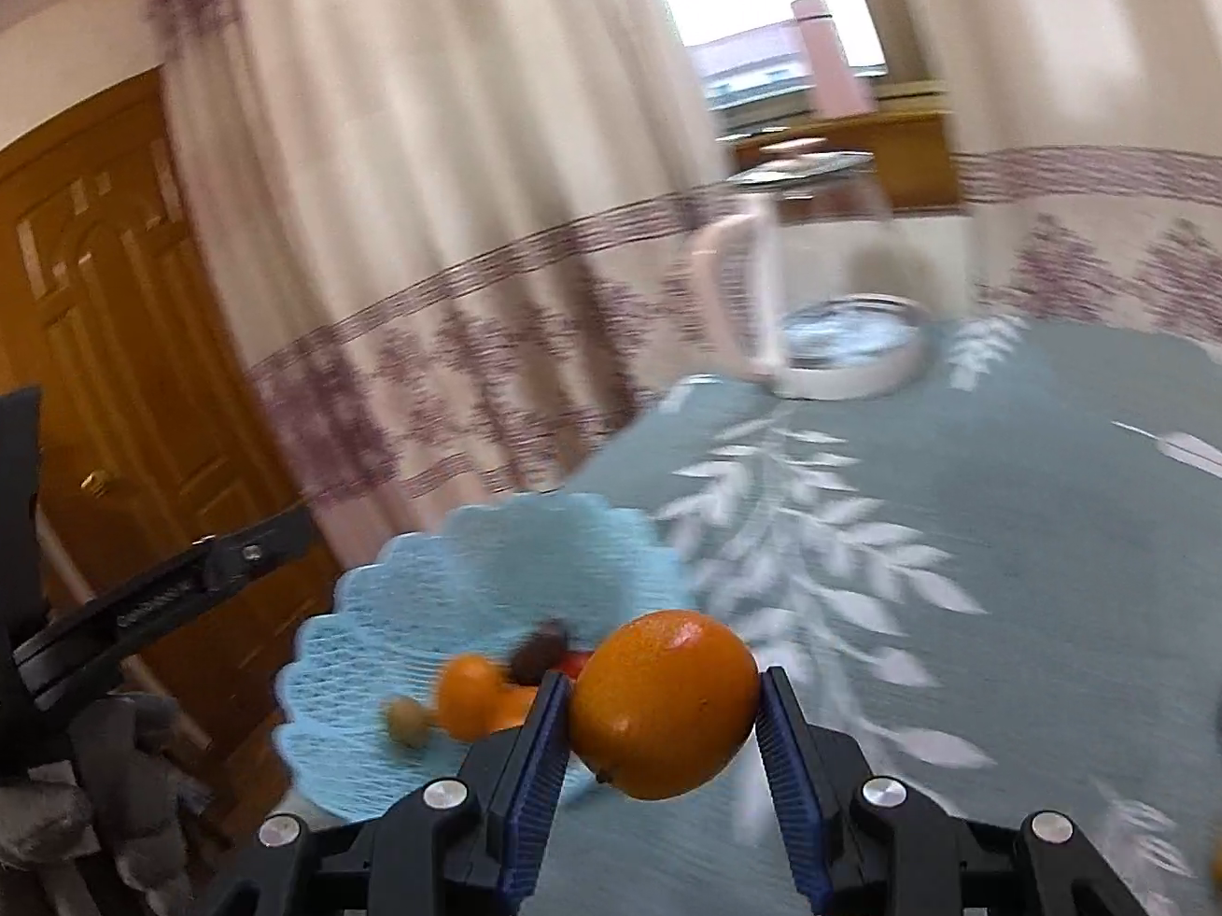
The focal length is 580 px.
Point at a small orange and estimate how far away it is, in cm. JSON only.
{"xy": [667, 695], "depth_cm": 10.4}
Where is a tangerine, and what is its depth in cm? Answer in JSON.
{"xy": [470, 686], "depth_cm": 25.2}
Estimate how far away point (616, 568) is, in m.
0.307
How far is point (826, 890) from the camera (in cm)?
6.2
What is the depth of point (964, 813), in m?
0.173
